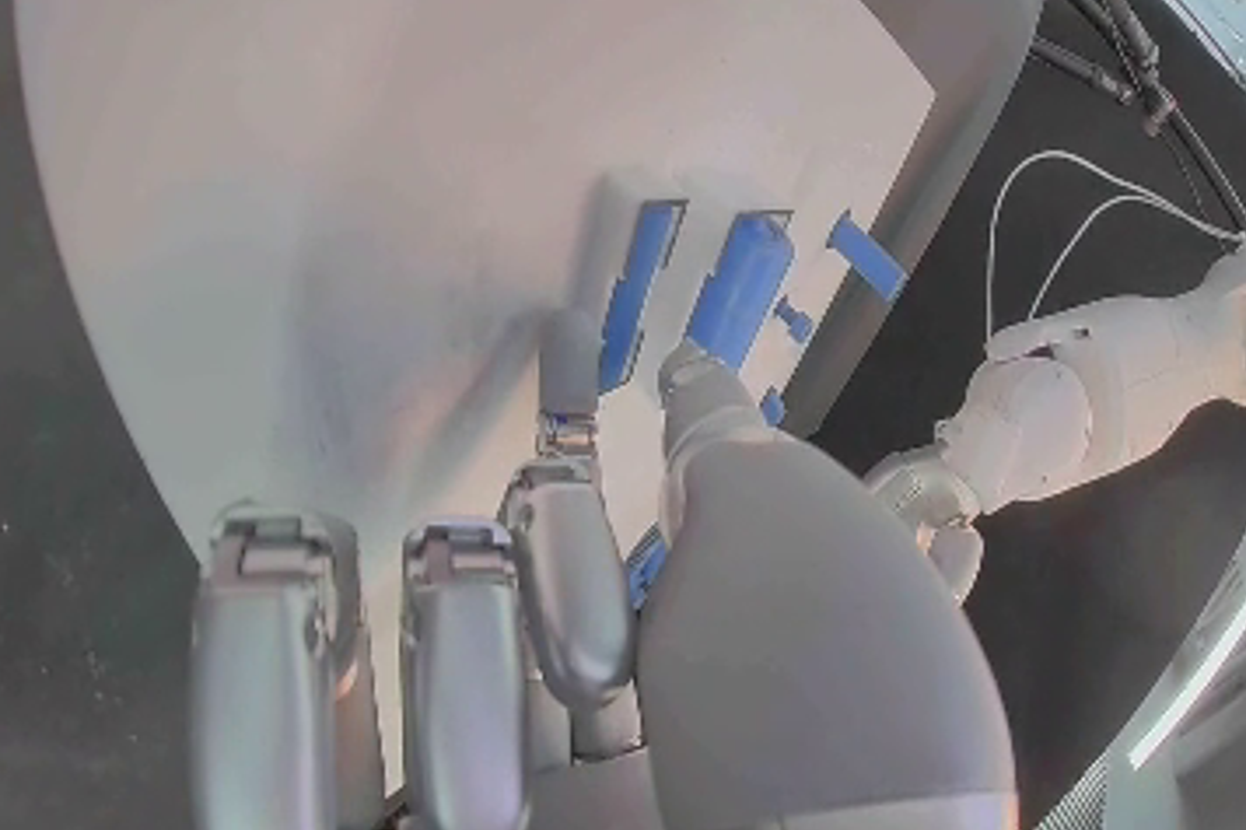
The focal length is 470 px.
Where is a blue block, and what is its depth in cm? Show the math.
Location: (736, 295)
Opposite edges: (712, 274), (772, 304)
Apparent span = √((772 − 712)² + (304 − 274)²) = 67 px
True span ≈ 2.1 cm
Distance from the camera = focal length × true span ÷ apparent span = 470 × 2.1 ÷ 67 = 14.7 cm
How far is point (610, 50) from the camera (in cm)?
8.7
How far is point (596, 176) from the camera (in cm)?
10.7
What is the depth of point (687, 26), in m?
0.10
